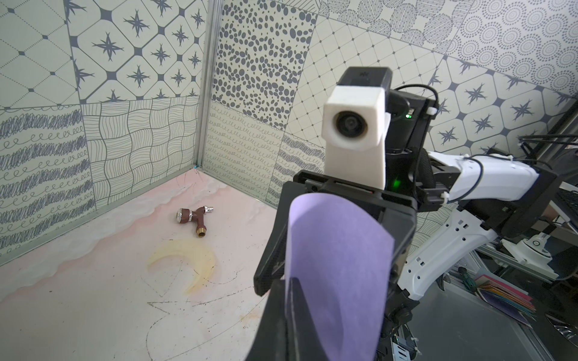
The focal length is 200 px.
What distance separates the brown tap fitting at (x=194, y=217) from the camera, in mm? 598 millimeters
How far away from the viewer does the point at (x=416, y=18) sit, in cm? 52.2 centimeters
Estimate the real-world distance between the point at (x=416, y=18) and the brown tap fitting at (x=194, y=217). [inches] 30.9 inches
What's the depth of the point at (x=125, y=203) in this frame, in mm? 590 millimeters
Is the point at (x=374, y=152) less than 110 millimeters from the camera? no
